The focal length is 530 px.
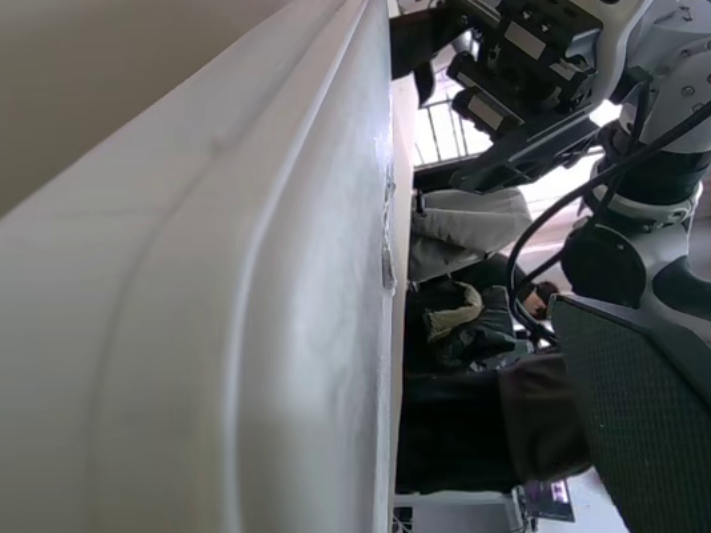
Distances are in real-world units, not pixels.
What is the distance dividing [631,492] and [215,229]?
0.07 metres

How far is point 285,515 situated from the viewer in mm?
62

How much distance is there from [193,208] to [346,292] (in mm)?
46

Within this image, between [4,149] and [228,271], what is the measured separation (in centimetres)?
4.6

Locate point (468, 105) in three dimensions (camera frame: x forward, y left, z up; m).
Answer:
(0.242, -0.051, 0.073)

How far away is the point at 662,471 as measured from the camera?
0.236ft

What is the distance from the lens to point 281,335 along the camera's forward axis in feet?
0.22

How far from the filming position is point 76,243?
0.200 feet

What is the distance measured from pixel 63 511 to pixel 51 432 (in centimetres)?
2.4

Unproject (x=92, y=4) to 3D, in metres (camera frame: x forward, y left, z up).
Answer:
(0.096, 0.050, 0.049)

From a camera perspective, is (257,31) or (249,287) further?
(257,31)

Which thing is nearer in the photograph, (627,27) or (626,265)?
(627,27)

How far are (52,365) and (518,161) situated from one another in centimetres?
17.9

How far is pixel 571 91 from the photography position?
0.658ft

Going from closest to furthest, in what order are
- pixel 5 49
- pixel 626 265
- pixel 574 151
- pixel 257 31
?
pixel 5 49 → pixel 257 31 → pixel 574 151 → pixel 626 265

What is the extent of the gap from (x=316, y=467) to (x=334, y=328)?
29 mm

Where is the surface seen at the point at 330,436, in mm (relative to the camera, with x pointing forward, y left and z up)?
(80, 4, -26)

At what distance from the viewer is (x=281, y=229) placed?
0.07 metres

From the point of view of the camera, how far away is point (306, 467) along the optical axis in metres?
0.07

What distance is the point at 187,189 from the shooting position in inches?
2.72

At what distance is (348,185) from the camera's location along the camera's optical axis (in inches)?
4.19

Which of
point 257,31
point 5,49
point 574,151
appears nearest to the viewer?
point 5,49

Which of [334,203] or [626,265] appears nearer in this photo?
[334,203]
